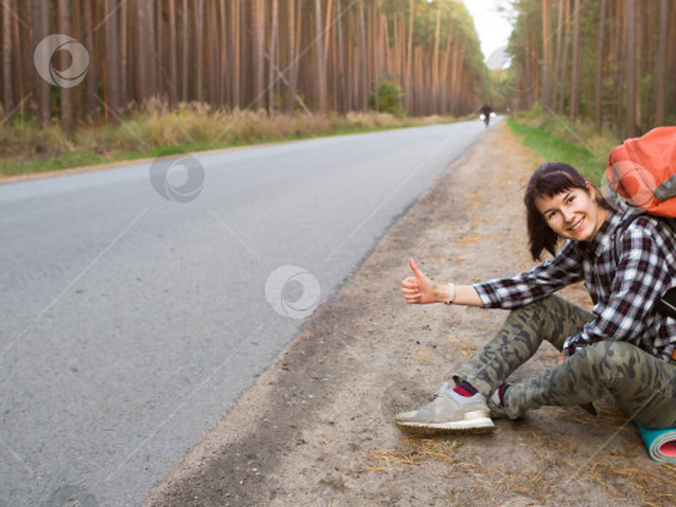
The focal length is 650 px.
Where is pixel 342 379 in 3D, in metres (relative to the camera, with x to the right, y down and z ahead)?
(0.03, 0.65, 3.42)

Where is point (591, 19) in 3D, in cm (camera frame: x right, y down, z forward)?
(1263, -1165, 3075)

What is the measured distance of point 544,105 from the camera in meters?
38.8

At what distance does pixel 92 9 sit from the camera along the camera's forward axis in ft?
99.1

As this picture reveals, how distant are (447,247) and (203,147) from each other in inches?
548

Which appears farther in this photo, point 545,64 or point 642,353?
point 545,64

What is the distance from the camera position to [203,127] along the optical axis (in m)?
19.8

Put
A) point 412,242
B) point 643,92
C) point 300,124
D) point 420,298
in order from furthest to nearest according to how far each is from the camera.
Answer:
point 300,124
point 643,92
point 412,242
point 420,298

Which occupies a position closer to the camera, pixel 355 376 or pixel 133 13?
pixel 355 376

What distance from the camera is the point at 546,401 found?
9.21ft

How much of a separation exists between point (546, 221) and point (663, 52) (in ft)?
58.8

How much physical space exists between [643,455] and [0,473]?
253 cm

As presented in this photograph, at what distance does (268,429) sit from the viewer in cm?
289

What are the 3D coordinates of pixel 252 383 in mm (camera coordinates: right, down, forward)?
(-419, 644, 3327)

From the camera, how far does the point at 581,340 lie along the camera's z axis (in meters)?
2.71

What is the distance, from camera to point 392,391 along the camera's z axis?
3.29 metres

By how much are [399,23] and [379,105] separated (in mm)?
15010

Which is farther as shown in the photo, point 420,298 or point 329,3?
point 329,3

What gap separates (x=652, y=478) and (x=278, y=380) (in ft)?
5.76

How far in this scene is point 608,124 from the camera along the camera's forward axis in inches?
964

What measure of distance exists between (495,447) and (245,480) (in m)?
1.05

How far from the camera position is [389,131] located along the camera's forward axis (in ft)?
115

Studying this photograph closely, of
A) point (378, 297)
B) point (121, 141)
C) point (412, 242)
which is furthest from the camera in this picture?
point (121, 141)
